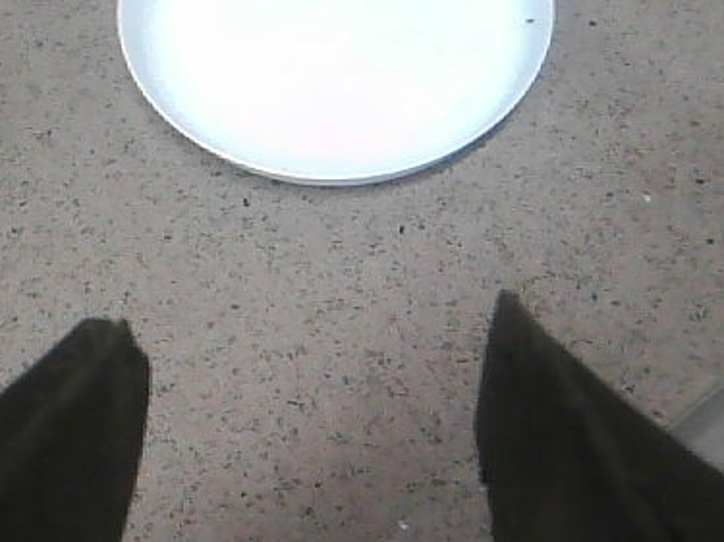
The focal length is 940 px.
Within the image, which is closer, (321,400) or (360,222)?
(321,400)

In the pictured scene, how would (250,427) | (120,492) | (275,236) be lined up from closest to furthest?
(120,492), (250,427), (275,236)

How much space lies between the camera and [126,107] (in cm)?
38.9

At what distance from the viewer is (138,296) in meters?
0.352

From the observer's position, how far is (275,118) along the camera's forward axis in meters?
0.382

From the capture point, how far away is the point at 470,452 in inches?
12.97

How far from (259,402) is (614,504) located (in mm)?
257

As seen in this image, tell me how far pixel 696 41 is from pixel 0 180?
0.973ft

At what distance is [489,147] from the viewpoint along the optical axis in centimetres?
38.2

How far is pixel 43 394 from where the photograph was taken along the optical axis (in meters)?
0.096

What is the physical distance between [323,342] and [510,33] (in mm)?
158

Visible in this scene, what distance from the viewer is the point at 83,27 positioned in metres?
0.408

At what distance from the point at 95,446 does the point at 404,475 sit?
23.2 cm

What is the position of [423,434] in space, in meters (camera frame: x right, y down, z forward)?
(0.021, 0.055, 0.332)

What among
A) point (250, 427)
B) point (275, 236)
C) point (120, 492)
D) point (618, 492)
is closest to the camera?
point (618, 492)

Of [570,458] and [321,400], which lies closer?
[570,458]

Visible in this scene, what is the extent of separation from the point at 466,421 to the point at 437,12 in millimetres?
180

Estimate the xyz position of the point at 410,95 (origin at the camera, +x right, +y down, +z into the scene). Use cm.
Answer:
(2.0, -7.3, 38.8)

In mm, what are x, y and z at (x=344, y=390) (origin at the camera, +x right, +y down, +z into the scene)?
(-6, 42, 338)

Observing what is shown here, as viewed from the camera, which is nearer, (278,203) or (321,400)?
(321,400)

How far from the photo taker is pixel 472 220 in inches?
14.48

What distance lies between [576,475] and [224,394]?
252 millimetres

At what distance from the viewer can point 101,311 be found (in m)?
0.350
